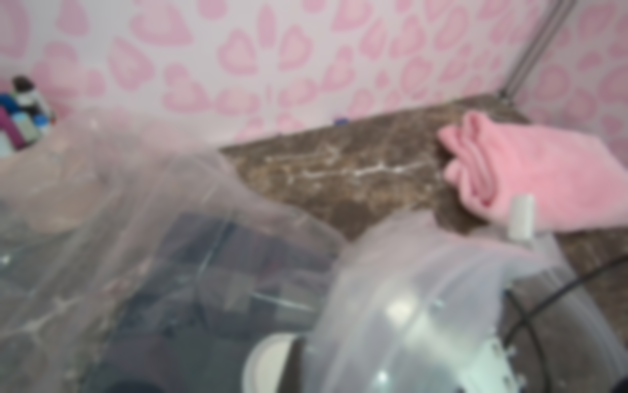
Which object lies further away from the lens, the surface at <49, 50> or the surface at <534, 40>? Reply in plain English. I think the surface at <534, 40>.
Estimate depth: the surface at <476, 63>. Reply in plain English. I'd say 0.616 meters.
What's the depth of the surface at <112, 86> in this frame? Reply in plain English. 0.375 meters from the camera.
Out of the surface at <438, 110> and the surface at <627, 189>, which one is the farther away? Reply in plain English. The surface at <438, 110> is the more distant one.
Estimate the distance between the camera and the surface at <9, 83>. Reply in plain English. Looks like 0.328 meters.
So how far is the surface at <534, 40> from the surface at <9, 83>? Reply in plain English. They're about 0.919 meters apart.
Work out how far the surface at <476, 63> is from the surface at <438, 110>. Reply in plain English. About 0.140 meters.
